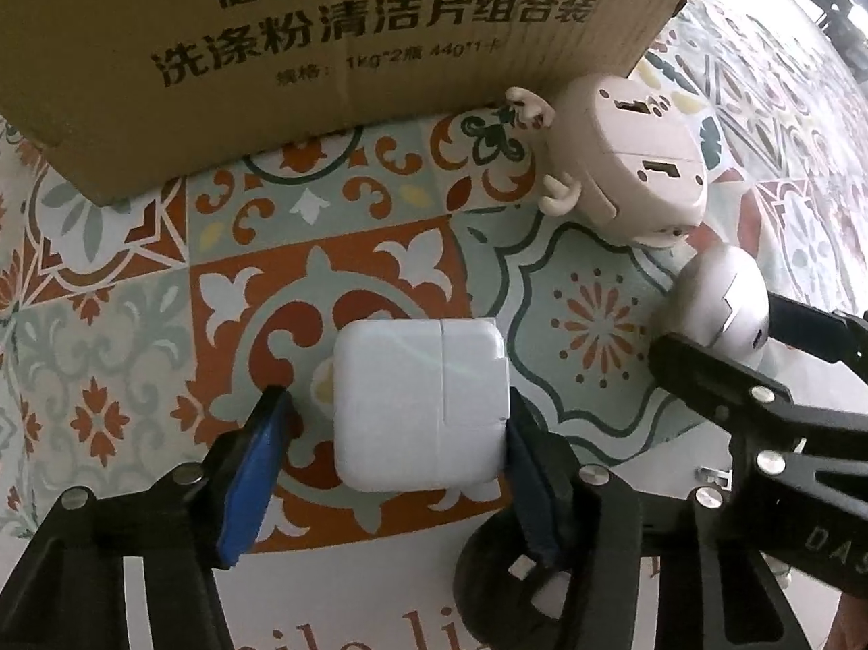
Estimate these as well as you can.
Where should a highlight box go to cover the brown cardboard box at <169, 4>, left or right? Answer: left
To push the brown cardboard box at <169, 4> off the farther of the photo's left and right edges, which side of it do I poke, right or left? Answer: left
